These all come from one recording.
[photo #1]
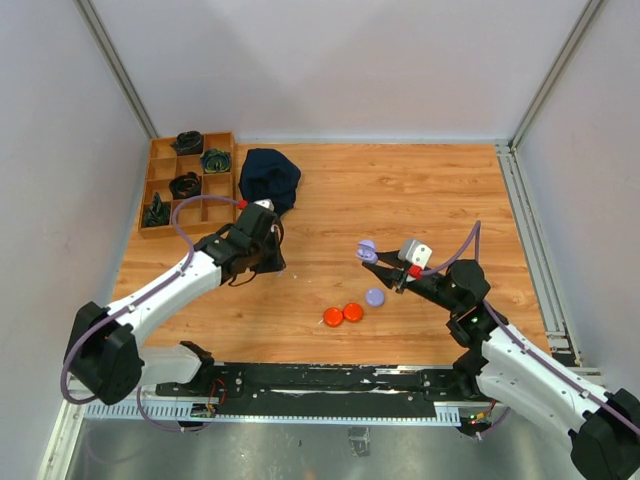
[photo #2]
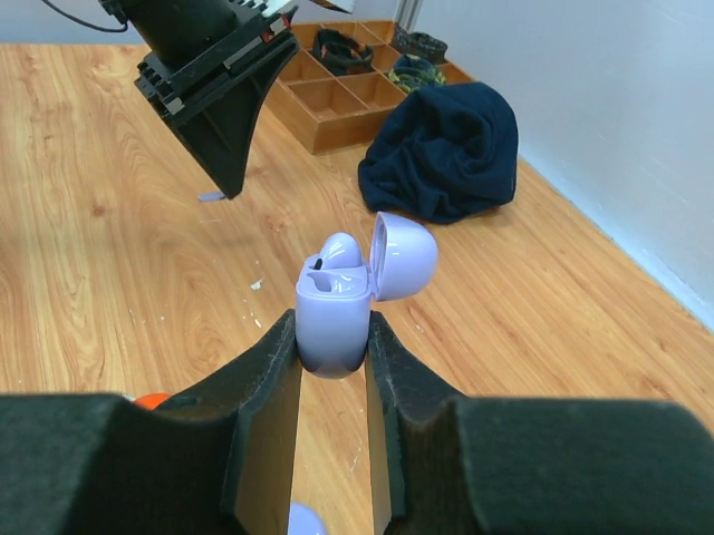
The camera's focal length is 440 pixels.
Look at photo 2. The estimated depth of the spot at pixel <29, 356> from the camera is three hundred sixteen millimetres.
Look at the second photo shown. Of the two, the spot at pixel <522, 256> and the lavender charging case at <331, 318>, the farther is the spot at pixel <522, 256>.
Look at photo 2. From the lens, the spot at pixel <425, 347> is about four hundred six millimetres away.
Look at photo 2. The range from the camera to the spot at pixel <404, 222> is one hundred twenty-three millimetres.
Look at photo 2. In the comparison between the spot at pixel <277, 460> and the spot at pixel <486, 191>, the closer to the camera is the spot at pixel <277, 460>.
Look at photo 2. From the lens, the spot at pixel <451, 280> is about four hundred seventy-one millimetres away.
